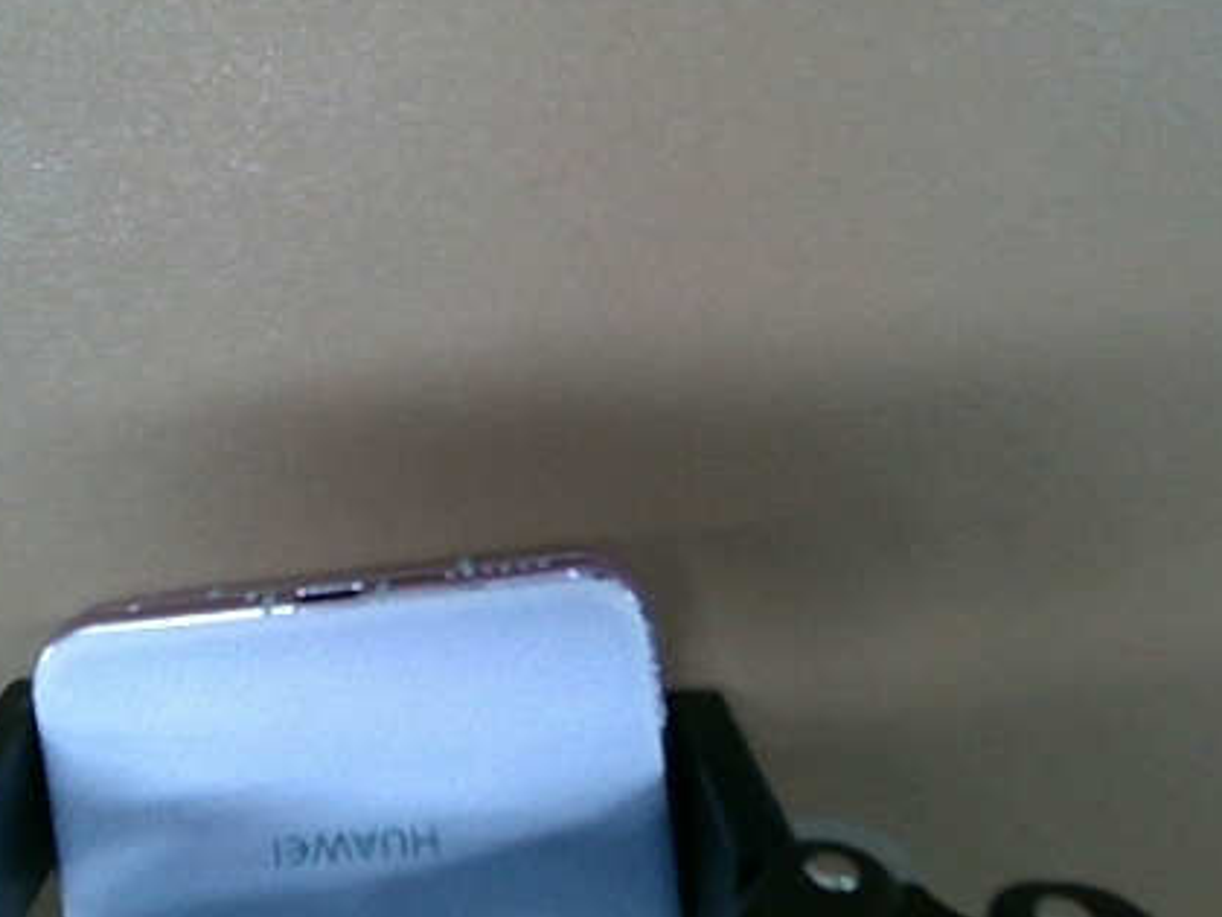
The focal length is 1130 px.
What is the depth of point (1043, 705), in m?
0.150
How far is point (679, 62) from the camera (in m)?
0.148
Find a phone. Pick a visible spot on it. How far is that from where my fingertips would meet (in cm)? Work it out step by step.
Where the fingertips would meet: at (378, 726), depth ≈ 16.4 cm
Phone: at (344, 790), depth ≈ 13.0 cm
Ahead = object depth - fingertip depth = 13.0 - 16.4 = -3.4 cm
Right of the fingertips ≈ -0.2 cm
Down from the fingertips ≈ -0.5 cm
Distance = √(ahead² + right² + down²) = √((-3.4)² + (-0.2)² + (-0.5)²) = 3.4 cm
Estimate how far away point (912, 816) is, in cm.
15.0
